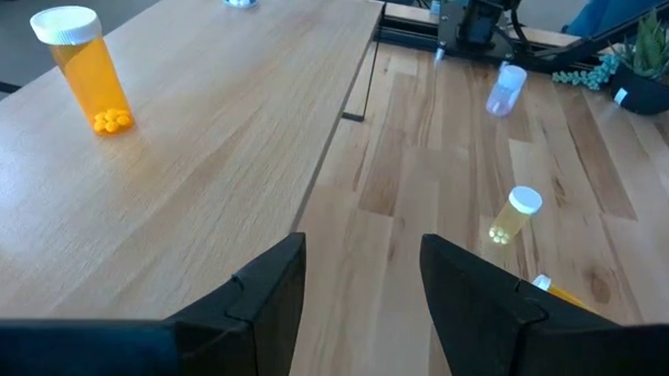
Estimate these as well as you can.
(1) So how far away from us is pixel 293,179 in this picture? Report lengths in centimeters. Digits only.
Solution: 19.4
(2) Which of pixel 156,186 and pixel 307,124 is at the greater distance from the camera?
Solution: pixel 307,124
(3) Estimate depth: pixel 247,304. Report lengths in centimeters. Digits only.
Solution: 6.4
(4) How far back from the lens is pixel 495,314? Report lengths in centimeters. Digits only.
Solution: 6.6
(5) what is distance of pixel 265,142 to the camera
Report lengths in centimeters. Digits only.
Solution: 21.2
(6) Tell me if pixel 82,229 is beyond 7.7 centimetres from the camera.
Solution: Yes
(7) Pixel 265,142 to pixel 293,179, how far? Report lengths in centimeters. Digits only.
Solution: 3.4
